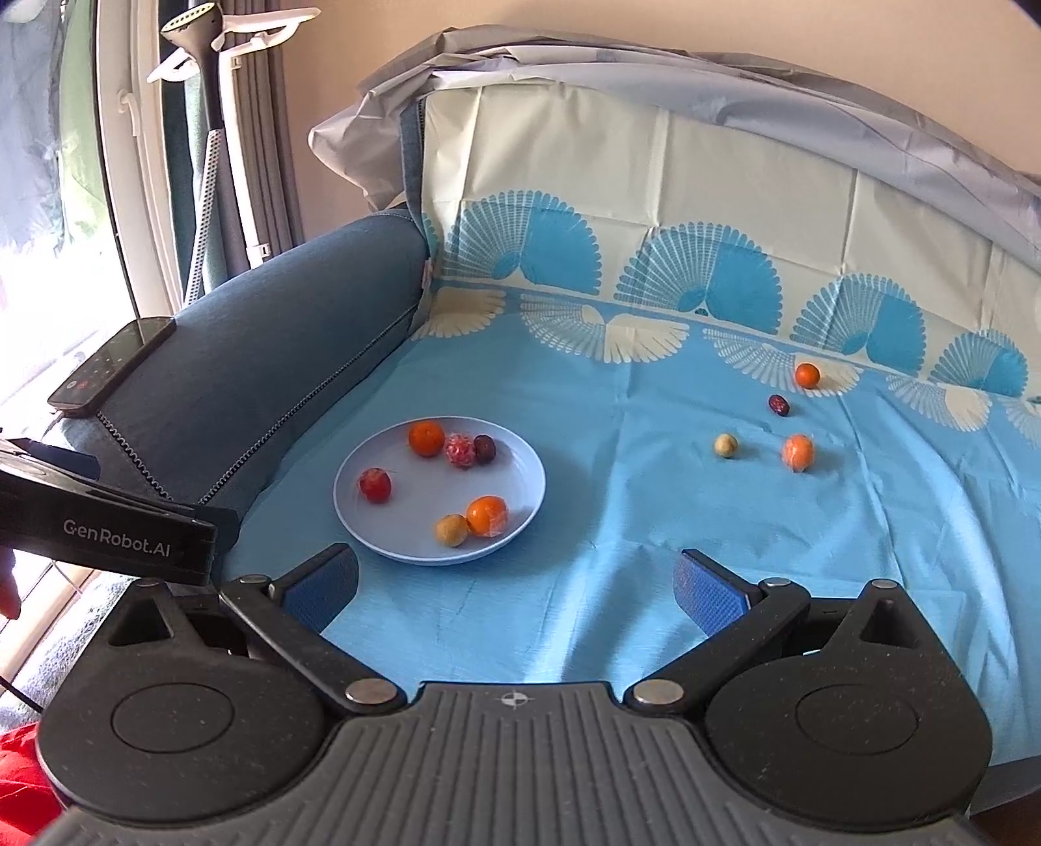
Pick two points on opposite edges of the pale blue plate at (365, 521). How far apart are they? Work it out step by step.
Real size ≈ 19.7 cm
Opposite edges: (333, 490), (544, 490)
Apparent size = 544 − 333 = 211 px
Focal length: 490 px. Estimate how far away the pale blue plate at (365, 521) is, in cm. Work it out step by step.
Distance from the camera = focal length × real size / apparent size = 490 × 19.7 / 211 = 45.7 cm
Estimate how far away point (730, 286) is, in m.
0.694
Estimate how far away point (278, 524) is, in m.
0.406
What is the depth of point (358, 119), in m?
0.678
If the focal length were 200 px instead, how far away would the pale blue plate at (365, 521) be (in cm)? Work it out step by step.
Distance from the camera = focal length × real size / apparent size = 200 × 19.7 / 211 = 18.7 cm
